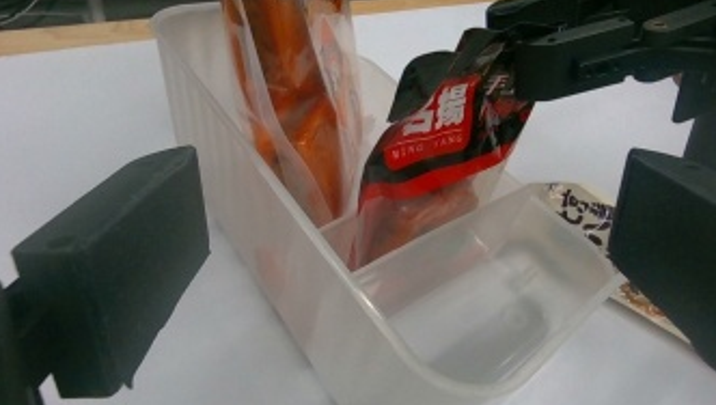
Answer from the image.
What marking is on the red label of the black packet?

It has white Chinese characters with smaller Latin letters printed below them.

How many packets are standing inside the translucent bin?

Two

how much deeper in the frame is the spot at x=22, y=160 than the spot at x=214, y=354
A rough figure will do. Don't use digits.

six centimetres

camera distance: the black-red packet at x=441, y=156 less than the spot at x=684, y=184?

no

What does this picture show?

A robot gripper is at a translucent plastic bin holding food packets, with another black gripper reaching in from the upper right and one more packet lying on the white table.

